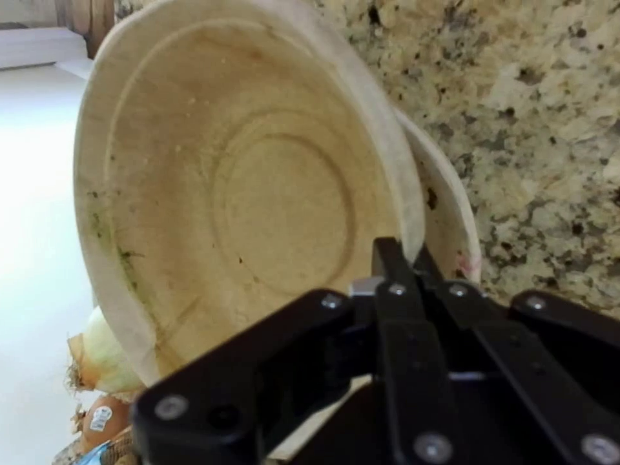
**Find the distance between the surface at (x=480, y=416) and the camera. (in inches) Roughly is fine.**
3 inches.

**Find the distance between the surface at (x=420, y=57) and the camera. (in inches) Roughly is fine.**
11 inches.

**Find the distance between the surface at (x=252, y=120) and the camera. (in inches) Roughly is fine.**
9 inches.

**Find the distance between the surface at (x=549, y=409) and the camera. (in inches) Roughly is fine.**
3 inches.

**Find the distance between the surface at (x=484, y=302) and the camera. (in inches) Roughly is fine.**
5 inches.

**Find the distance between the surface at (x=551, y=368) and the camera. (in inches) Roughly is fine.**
3 inches.

